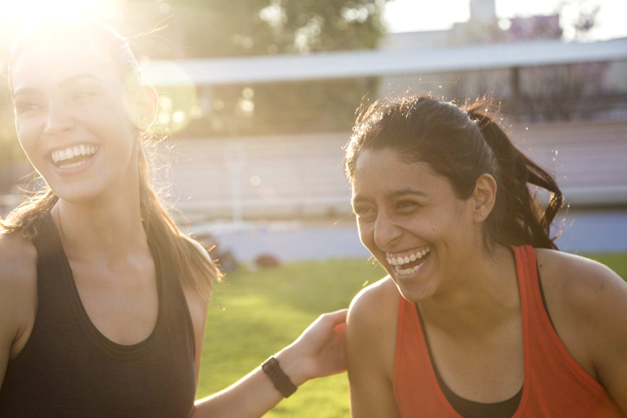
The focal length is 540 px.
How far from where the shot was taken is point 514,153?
7.52ft

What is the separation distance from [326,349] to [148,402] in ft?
2.67

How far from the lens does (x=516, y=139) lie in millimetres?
2449

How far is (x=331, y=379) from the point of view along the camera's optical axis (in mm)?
4082

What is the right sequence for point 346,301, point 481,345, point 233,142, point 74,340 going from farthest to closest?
1. point 233,142
2. point 346,301
3. point 481,345
4. point 74,340

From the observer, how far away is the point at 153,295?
6.97 feet

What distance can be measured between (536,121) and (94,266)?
16647 millimetres

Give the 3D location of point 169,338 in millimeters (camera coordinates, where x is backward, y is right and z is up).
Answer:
(-2039, -545, -489)

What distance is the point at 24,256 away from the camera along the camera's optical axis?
1.74 meters

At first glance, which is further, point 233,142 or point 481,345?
point 233,142

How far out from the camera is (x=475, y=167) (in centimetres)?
205

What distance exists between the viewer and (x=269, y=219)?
16484 millimetres

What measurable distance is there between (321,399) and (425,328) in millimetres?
1750

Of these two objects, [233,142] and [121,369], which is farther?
[233,142]

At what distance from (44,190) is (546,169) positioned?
229 cm

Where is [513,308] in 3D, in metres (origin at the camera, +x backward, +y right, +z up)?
(-2.06, 0.76, -0.38)

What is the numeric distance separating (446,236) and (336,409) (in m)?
1.99

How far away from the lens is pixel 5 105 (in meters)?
18.9

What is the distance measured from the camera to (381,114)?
212cm

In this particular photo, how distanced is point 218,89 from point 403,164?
16.7 m

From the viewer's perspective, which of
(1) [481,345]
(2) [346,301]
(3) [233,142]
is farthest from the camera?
(3) [233,142]

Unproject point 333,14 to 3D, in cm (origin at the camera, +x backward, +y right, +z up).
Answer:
(-2409, 91, 874)

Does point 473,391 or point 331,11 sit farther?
point 331,11
